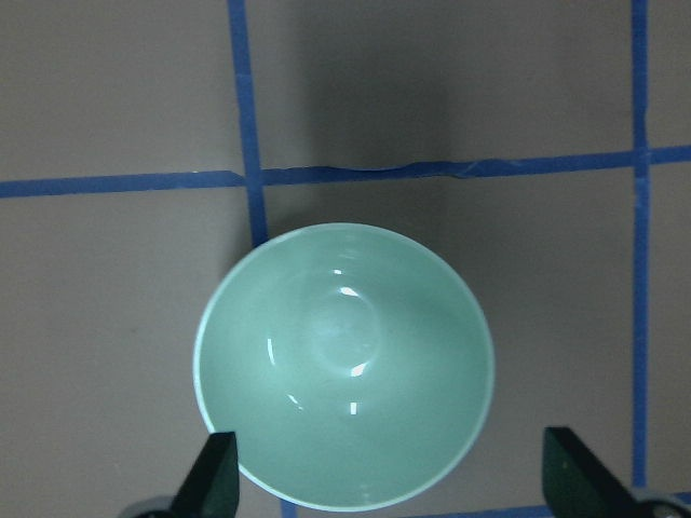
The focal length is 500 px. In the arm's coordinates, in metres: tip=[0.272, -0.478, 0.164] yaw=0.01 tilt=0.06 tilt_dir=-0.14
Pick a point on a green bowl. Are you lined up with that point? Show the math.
Green bowl: pixel (343, 353)
Where the gripper would land: (357, 326)
Offset right in the picture ≈ -0.008 m
Offset up in the picture ≈ -0.016 m
Picture right, in the arm's axes = (cos(yaw), sin(yaw)) = (cos(0.01), sin(0.01)) = (1.000, 0.010)
Picture up, in the arm's axes = (-sin(yaw), cos(yaw)) = (-0.010, 1.000)
Move = offset right · picture right + offset up · picture up = -0.008 · (1.000, 0.010) + (-0.016) · (-0.010, 1.000) = (-0.008, -0.016) m
Target = tip + move = (0.272, -0.478) + (-0.008, -0.016) = (0.264, -0.494) m
Distance to move = √((-0.008)² + (-0.016)²) = 0.018 m
Lined up (within 0.02 m)? 0.018 < 0.02, so yes
